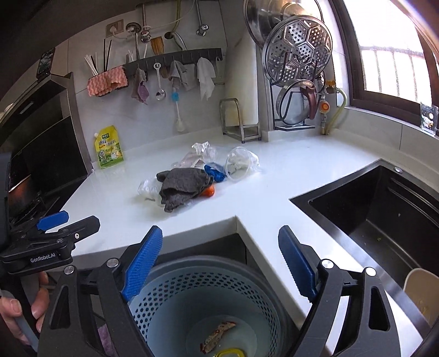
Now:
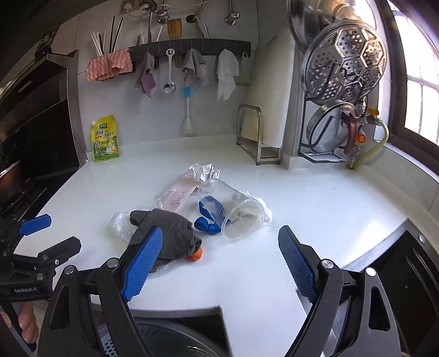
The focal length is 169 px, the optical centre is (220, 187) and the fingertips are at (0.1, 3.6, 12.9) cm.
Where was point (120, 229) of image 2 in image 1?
[149, 189]
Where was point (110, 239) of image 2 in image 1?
[137, 203]
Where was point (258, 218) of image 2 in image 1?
[250, 167]
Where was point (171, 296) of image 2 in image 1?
[198, 219]
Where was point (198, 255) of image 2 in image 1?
[212, 191]
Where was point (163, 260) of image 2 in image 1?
[189, 194]
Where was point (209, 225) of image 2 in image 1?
[215, 174]
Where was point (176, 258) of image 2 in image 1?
[198, 190]
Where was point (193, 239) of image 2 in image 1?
[207, 175]
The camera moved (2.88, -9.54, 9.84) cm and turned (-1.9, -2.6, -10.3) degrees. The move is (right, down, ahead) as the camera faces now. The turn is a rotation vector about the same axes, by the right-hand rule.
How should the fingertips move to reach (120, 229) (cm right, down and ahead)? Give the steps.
Match in image 1: (149, 189)
Lens distortion: too large to triangulate
Depth ~ 21.9 cm
Right of the camera ~ -15.2 cm
Down from the camera ~ 6.5 cm
Offset = (right, down, depth) - fingertips = (-15.2, 6.5, 21.9) - (0.1, 3.6, 12.9) = (-15.3, 2.9, 9.0) cm
If I closed now, would that point be between the fingertips? no
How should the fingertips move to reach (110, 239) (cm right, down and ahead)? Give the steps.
Match in image 1: (137, 203)
Lens distortion: too large to triangulate
Depth ~ 23.4 cm
Right of the camera ~ -18.8 cm
Down from the camera ~ 8.9 cm
Offset = (right, down, depth) - fingertips = (-18.8, 8.9, 23.4) - (0.1, 3.6, 12.9) = (-18.9, 5.3, 10.5) cm
If I closed now, would that point be between the fingertips? no
